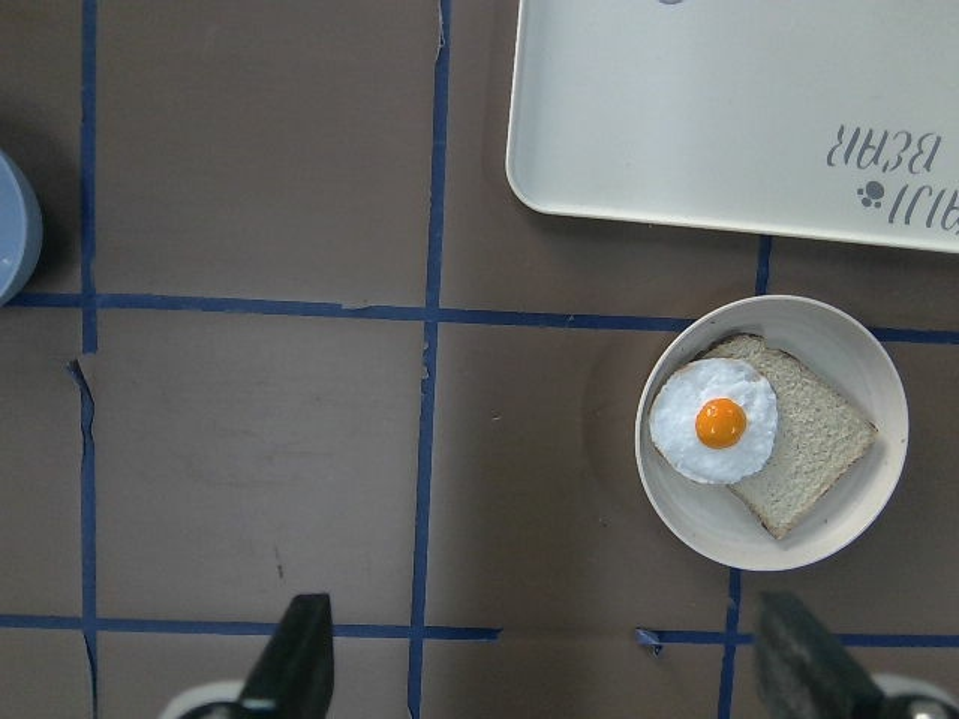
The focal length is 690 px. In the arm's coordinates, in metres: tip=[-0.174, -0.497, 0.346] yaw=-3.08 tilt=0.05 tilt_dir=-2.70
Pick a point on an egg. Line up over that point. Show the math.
Egg: pixel (714, 418)
Going straight down, the gripper lands at: (479, 398)
Offset right in the image ≈ 0.163 m
Offset up in the image ≈ -0.013 m
Image right, in the arm's axes = (cos(yaw), sin(yaw)) = (cos(-3.08), sin(-3.08)) = (-0.998, -0.062)
Image up, in the arm's axes = (-sin(yaw), cos(yaw)) = (0.062, -0.998)
Move = offset right * image right + offset up * image up = 0.163 * (-0.998, -0.062) + (-0.013) * (0.062, -0.998) = (-0.163, 0.003) m
New position = tip + move = (-0.174, -0.497) + (-0.163, 0.003) = (-0.337, -0.494) m
Length of the move = sqrt((-0.163)^2 + 0.003^2) = 0.163 m
Lined up before the move (within 0.02 m)? 0.163 >= 0.02, so no
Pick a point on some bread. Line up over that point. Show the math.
Bread: pixel (824, 435)
Going straight down, the gripper lands at: (479, 398)
Offset right in the image ≈ 0.250 m
Offset up in the image ≈ -0.028 m
Image right, in the arm's axes = (cos(yaw), sin(yaw)) = (cos(-3.08), sin(-3.08)) = (-0.998, -0.062)
Image up, in the arm's axes = (-sin(yaw), cos(yaw)) = (0.062, -0.998)
Move = offset right * image right + offset up * image up = 0.250 * (-0.998, -0.062) + (-0.028) * (0.062, -0.998) = (-0.251, 0.012) m
New position = tip + move = (-0.174, -0.497) + (-0.251, 0.012) = (-0.425, -0.485) m
Length of the move = sqrt((-0.251)^2 + 0.012^2) = 0.251 m
Lined up before the move (within 0.02 m)? 0.251 >= 0.02, so no
